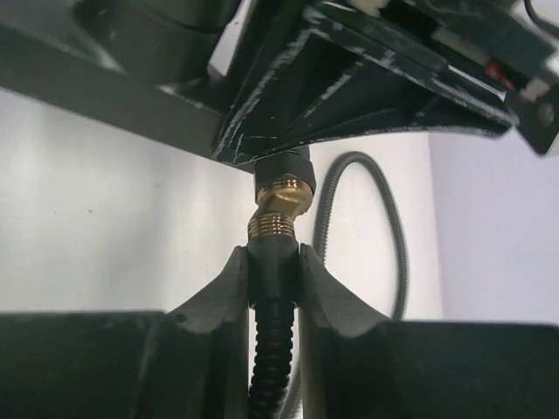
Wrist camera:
distance gripper fingertips→the dark ribbed hose located at (274,314)? [inches] Digits only. -> 1.2
